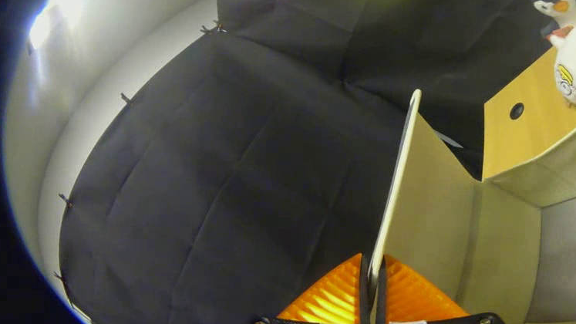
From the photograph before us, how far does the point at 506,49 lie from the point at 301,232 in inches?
35.39

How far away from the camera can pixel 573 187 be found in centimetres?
16.9

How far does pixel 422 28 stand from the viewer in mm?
597

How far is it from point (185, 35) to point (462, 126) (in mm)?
2463

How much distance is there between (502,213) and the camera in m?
0.223

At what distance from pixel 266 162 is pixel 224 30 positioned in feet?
2.785

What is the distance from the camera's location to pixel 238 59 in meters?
1.001

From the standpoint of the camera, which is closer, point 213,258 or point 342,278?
point 342,278

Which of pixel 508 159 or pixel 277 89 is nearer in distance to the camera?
pixel 508 159

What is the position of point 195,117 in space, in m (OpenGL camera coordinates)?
(-0.346, 0.174, -0.870)

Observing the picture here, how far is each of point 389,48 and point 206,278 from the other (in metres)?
1.029

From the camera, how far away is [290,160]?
83.6 cm

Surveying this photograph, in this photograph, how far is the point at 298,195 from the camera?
789mm

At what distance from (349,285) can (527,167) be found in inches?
10.62

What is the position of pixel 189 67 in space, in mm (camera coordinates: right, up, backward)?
(-459, 441, -970)

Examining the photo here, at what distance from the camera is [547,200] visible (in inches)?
8.51

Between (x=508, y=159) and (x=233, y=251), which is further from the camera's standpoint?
(x=233, y=251)

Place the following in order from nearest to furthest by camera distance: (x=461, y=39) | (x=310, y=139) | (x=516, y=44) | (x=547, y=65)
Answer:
(x=547, y=65)
(x=516, y=44)
(x=461, y=39)
(x=310, y=139)

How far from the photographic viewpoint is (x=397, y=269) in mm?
112

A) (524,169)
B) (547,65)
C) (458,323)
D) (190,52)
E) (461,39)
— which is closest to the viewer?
(458,323)

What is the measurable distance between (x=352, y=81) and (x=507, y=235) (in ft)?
3.047

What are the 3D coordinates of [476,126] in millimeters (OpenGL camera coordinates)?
(739, 166, -799)

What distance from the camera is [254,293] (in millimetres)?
648
